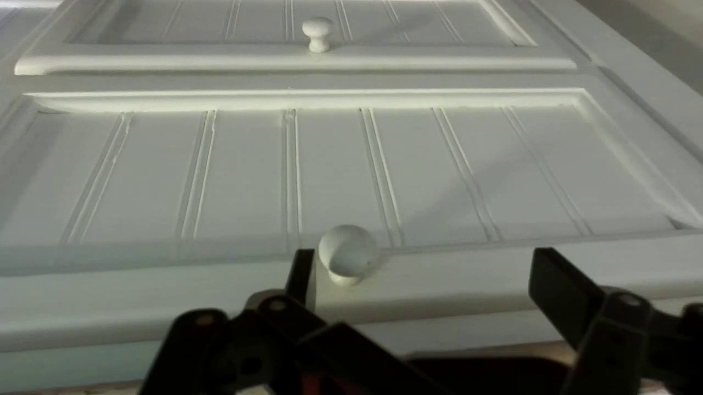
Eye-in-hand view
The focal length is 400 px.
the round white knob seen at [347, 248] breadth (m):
0.025
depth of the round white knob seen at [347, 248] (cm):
18.0
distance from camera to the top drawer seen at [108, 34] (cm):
35.9
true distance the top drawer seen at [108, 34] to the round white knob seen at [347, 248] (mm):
328
